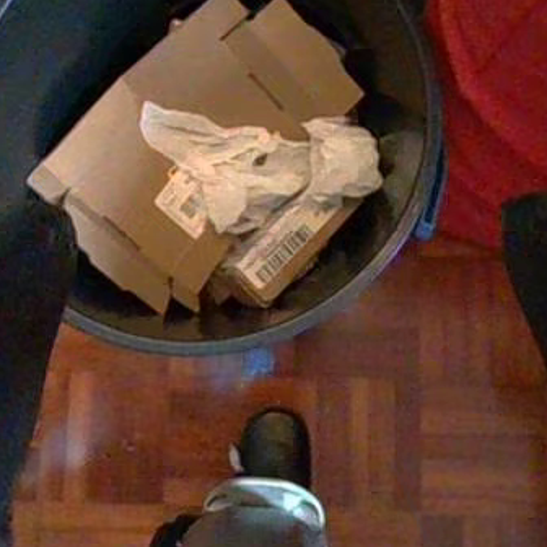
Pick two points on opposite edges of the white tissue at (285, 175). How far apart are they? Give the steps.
True size ≈ 17.2 cm
Edges: (177, 166), (381, 183)
Size in the image = √((381 − 177)² + (183 − 166)²) = 205 px
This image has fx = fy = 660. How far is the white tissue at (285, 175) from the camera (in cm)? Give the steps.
Distance = focal length × true size / size in the image = 660 × 17.2 / 205 = 55.4 cm
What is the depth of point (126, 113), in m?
0.536
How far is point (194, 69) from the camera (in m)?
0.525
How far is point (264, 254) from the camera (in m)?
0.514
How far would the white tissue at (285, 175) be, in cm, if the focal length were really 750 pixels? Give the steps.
Distance = focal length × true size / size in the image = 750 × 17.2 / 205 = 62.9 cm
